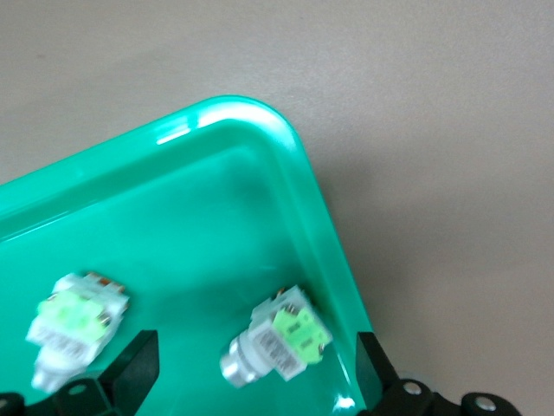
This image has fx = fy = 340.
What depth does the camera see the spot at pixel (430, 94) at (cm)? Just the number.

18.9

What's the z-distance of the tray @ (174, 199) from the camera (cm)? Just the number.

20.0

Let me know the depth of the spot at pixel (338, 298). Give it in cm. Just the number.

18.6

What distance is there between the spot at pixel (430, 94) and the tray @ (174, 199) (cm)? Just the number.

16.0

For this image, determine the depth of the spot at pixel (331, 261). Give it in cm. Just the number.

18.1

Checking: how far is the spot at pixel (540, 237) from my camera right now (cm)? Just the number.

20.4

